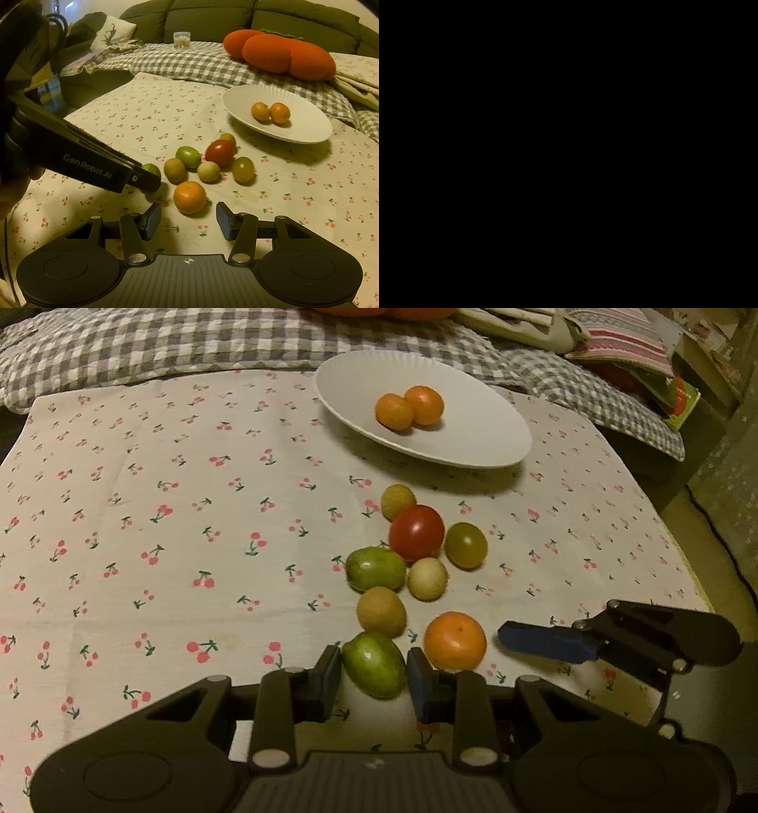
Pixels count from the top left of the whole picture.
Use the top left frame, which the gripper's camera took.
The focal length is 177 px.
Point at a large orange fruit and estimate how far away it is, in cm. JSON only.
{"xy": [189, 197], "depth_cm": 17.2}
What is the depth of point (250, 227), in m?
0.080
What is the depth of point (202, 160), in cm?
24.3
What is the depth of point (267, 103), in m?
0.338
